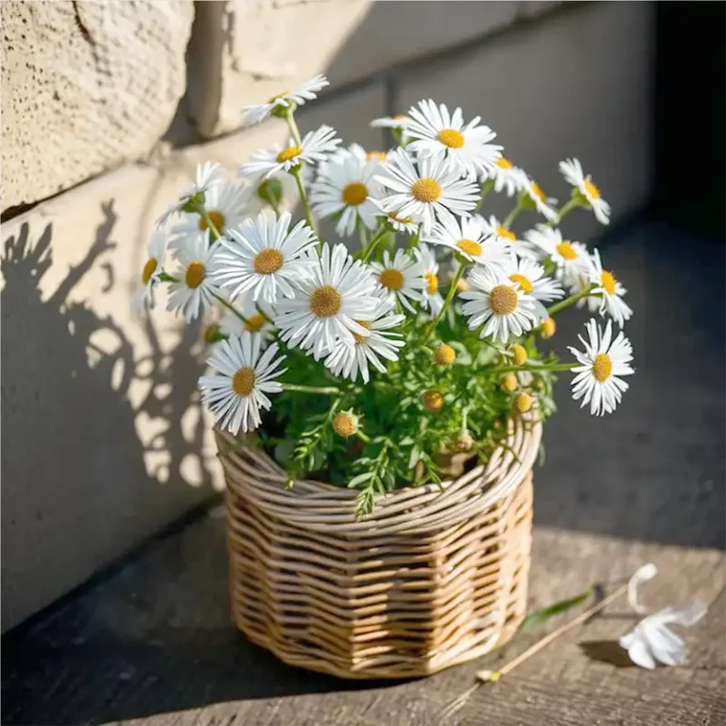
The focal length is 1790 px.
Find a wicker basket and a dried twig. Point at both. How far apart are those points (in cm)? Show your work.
Wicker basket: pixel (381, 565), depth ≈ 85.6 cm
Dried twig: pixel (530, 652), depth ≈ 93.4 cm
Gap in the image plane ≈ 9.5 cm
Depth gap = 93.4 - 85.6 = 7.8 cm
Distance = sqrt(gap in the image plane^2 + depth gap^2) = sqrt(9.5^2 + 7.8^2) = 12.3 cm
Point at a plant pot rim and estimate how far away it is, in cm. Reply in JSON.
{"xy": [390, 505], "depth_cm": 83.4}
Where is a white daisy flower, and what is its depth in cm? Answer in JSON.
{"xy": [328, 303], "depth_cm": 79.0}
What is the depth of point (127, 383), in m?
0.98
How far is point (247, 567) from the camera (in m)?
0.90
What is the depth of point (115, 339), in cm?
96.1
